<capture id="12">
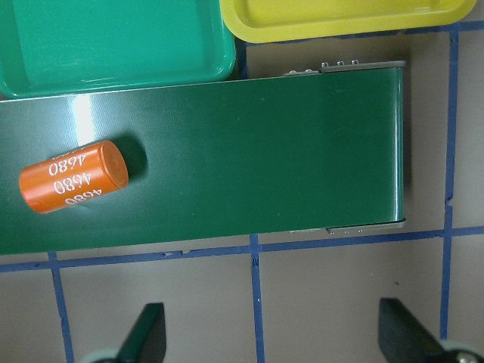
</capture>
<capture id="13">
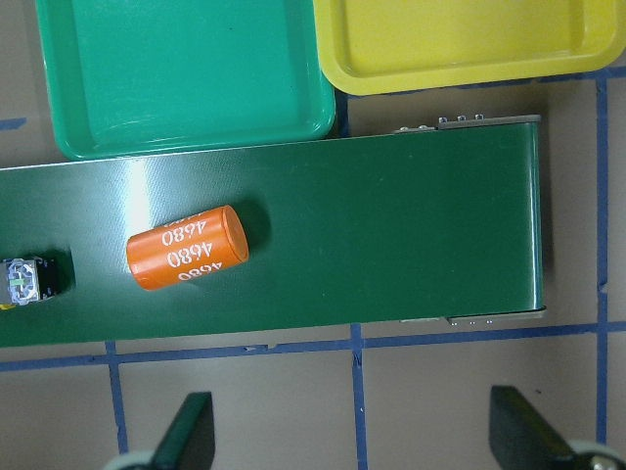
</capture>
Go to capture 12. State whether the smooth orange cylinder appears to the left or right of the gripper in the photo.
left
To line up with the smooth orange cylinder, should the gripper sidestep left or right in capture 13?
left
